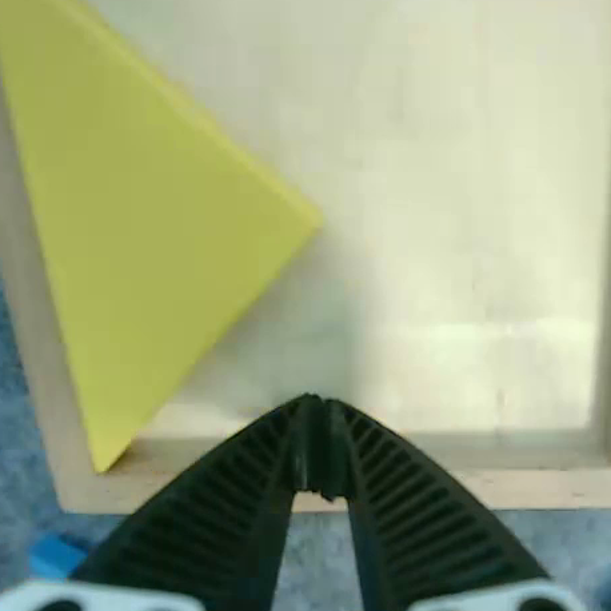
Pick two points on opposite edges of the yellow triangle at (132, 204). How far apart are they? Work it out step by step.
True size ≈ 4.2 cm
Edge pixels: (37, 227), (268, 172)
Size in pixels = √((268 − 37)² + (227 − 172)²) = 237 px
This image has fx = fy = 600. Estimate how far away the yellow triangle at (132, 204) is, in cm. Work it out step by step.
Distance from the camera = focal length × true size / size in pixels = 600 × 4.2 / 237 = 10.6 cm
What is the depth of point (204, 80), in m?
0.103
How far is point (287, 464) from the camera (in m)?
0.105
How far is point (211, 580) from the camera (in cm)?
8.0
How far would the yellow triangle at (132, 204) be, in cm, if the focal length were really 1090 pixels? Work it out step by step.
Distance from the camera = focal length × true size / size in pixels = 1090 × 4.2 / 237 = 19.3 cm
